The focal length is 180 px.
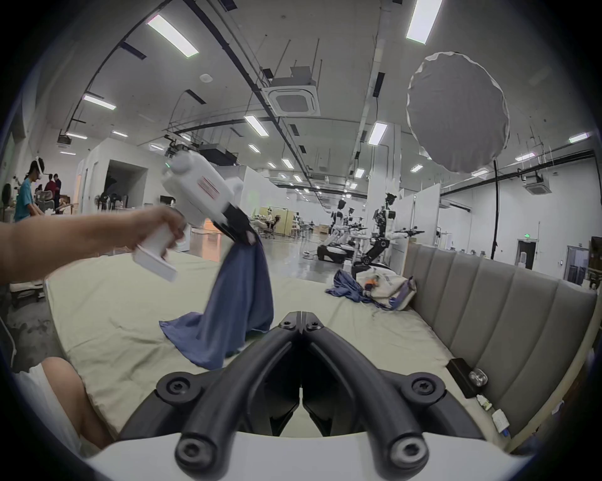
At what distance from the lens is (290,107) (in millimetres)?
3092

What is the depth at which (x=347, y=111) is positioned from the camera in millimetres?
5045

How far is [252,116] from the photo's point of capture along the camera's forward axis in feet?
12.195

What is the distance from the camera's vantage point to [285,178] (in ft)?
27.048

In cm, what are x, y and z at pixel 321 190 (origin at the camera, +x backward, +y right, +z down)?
(-790.5, 93.3, -230.4)

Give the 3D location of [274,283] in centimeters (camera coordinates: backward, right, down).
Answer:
(-100.3, -15.4, 24.8)

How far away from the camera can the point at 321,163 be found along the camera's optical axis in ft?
26.647

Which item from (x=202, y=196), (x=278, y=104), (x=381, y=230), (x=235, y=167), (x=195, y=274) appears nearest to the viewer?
(x=202, y=196)

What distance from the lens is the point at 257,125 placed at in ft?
13.757

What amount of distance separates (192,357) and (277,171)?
28.393 ft

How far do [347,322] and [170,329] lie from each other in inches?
25.12

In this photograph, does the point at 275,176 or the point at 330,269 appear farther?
the point at 275,176

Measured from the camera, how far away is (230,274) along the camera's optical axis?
0.365 m

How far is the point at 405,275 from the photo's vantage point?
97.3 centimetres

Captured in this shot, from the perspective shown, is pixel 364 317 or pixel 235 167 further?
pixel 235 167

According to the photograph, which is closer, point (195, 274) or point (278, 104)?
point (195, 274)

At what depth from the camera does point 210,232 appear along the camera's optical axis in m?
6.573

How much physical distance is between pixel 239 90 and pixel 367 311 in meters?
6.626

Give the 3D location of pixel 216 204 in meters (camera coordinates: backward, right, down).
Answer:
(-0.285, -0.148, -0.065)

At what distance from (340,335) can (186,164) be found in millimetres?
649

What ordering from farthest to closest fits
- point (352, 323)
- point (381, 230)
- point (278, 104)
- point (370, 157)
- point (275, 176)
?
point (275, 176) > point (370, 157) > point (278, 104) > point (381, 230) > point (352, 323)

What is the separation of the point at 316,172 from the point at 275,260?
6.014m

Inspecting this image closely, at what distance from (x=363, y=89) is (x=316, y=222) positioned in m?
5.565
